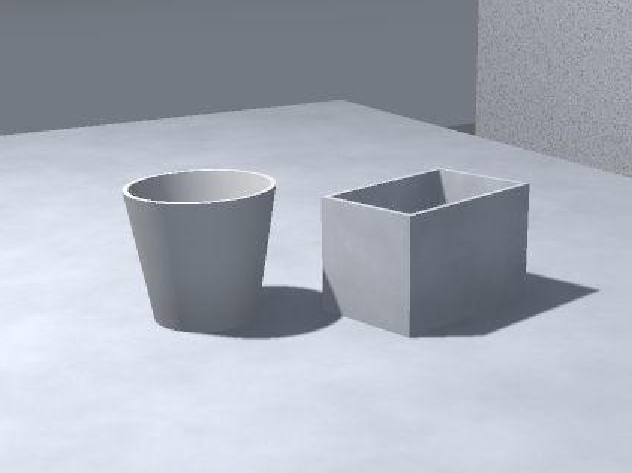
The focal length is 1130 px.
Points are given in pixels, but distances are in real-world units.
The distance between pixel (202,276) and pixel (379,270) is 9.4 centimeters.
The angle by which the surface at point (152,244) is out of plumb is 10 degrees.
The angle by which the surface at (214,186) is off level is 80 degrees.
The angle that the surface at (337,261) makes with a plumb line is 0 degrees.
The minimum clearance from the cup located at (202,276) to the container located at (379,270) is 2.6 centimeters.
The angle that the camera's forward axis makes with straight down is 75 degrees.
